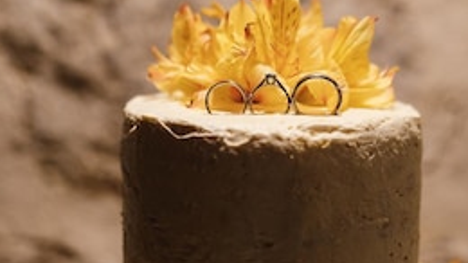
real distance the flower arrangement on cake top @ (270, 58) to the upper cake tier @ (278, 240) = 8.6 centimetres
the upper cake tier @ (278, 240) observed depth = 68.9 centimetres
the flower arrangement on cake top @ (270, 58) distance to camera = 72.8 centimetres
